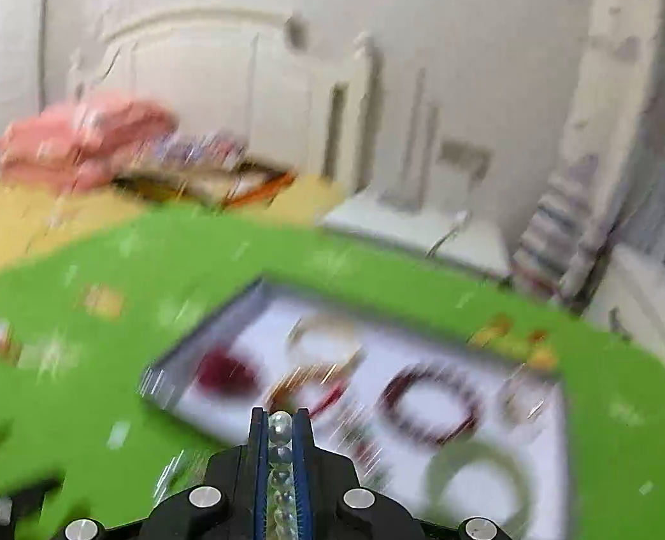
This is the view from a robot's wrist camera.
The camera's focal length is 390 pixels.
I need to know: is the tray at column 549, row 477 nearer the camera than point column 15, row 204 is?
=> yes
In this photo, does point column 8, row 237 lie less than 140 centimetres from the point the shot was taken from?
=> yes
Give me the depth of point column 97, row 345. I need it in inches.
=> approx. 11.1 inches
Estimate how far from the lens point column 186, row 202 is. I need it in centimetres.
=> approx. 101.6 centimetres
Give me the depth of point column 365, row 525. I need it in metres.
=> approx. 0.068 metres
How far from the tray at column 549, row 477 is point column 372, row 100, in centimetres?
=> approx. 128.9 centimetres
